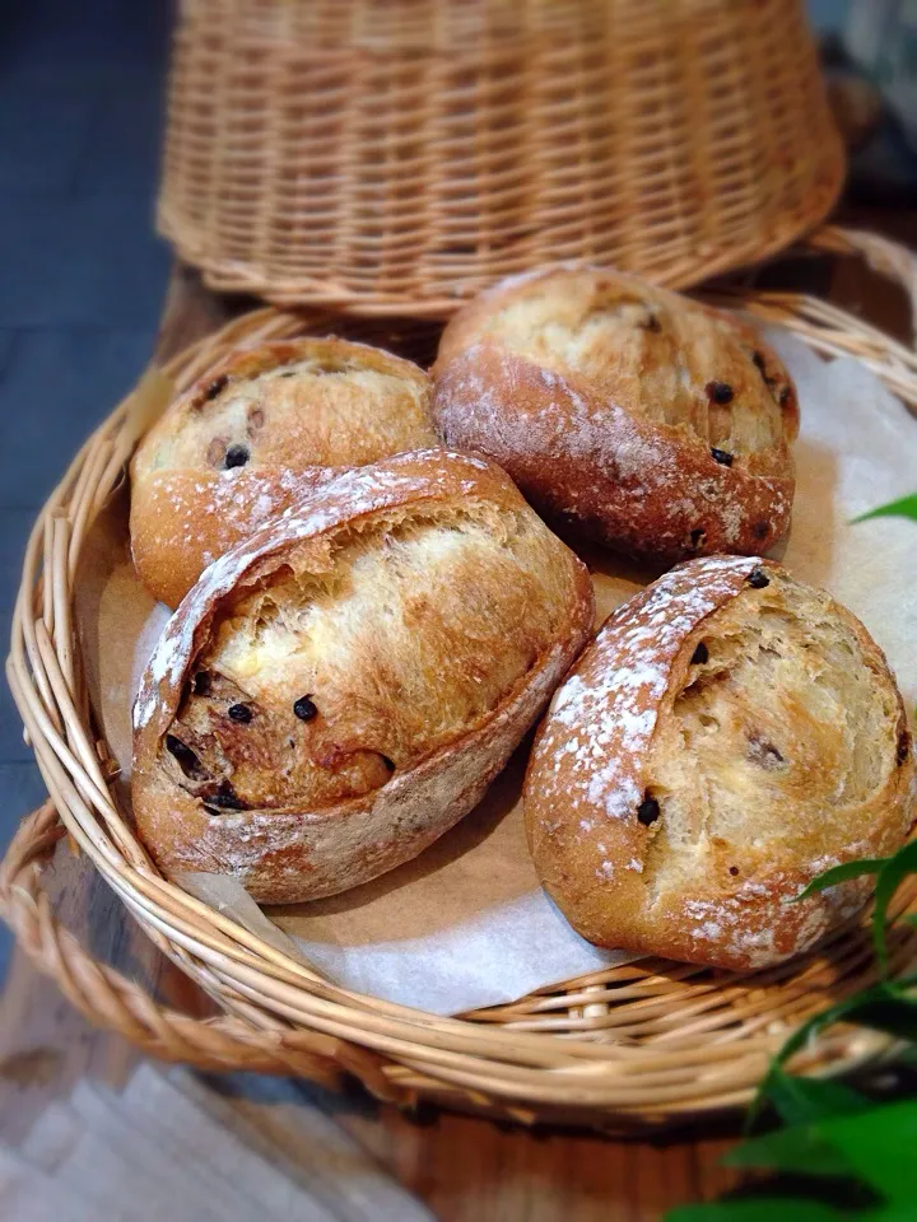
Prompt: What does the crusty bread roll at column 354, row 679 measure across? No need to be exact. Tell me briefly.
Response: I'd put it at 0.09 m.

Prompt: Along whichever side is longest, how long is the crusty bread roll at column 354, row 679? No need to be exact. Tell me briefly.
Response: 0.14 m, roughly.

